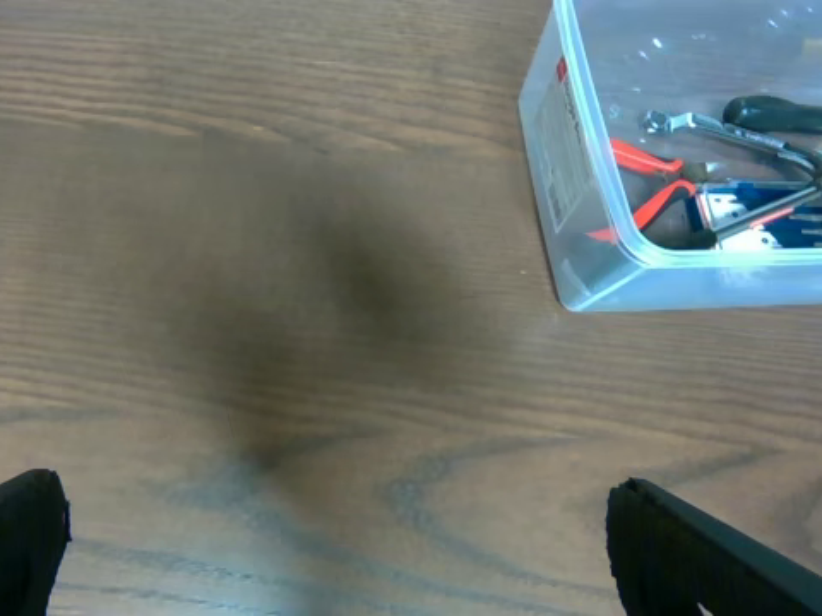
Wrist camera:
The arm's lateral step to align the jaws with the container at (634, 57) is 21.4cm to the right.
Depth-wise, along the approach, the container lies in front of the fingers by 36.9cm.
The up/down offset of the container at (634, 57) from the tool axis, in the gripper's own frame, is 6.0cm up.
